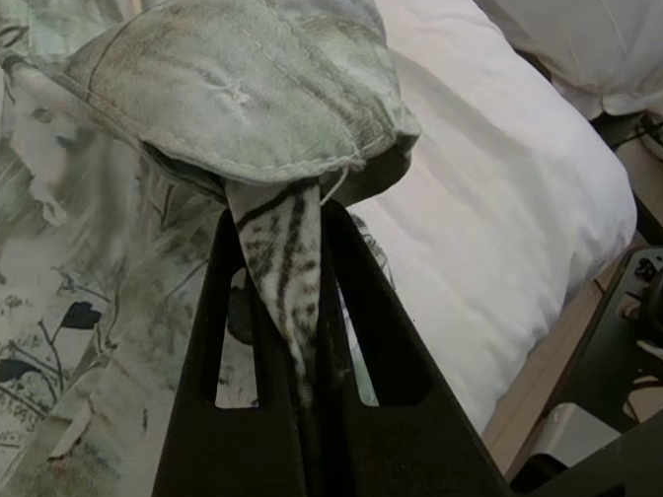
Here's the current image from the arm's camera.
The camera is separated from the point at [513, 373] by fifty-four centimetres.
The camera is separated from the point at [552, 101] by sixty-seven centimetres.
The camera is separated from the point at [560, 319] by sixty-one centimetres.
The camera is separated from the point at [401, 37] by sixty-one centimetres.
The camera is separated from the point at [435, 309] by fifty-two centimetres.
